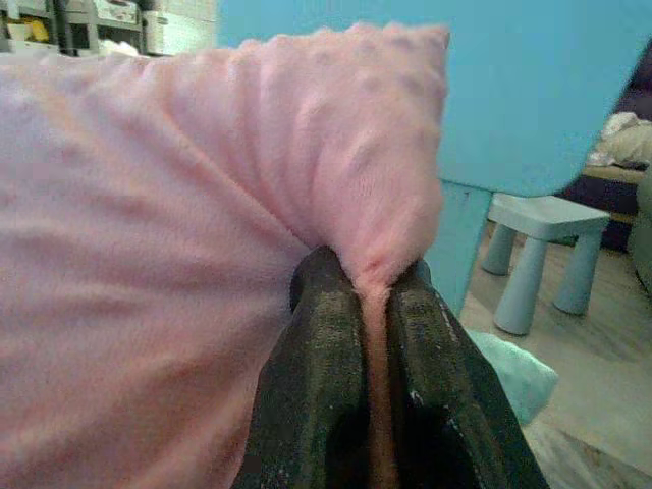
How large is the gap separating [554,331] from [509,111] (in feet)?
3.027

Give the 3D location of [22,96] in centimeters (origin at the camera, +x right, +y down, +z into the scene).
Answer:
(-8.9, -4.3, 12.4)

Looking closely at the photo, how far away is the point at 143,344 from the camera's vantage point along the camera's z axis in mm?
85

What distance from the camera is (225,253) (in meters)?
0.101

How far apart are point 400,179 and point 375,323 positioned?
0.105ft

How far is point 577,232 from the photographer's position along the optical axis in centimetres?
100.6

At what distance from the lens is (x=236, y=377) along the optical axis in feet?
0.291

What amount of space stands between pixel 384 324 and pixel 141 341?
51 mm

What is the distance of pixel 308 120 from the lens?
10.4 centimetres

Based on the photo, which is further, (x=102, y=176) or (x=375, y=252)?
(x=102, y=176)

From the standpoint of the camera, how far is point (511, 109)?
0.320 metres

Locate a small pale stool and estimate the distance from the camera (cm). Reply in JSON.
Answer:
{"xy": [540, 239], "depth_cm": 95.3}

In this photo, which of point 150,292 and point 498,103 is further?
point 498,103

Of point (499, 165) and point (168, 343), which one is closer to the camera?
point (168, 343)

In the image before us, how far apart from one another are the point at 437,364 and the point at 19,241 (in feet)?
0.311

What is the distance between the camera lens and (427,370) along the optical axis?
0.199 feet

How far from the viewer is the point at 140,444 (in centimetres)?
7.6

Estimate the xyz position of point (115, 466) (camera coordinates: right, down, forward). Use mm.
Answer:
(-37, 41, 75)
